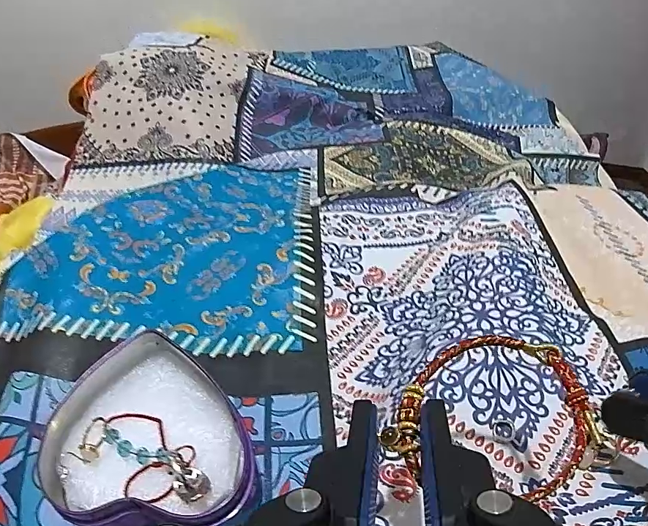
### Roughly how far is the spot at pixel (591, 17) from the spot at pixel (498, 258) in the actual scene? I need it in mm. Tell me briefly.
Approximately 1709 mm.

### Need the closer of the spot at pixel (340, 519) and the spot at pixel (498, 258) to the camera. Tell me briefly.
Closer: the spot at pixel (340, 519)

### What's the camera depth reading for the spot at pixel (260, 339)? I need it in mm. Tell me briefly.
The depth is 257 mm.

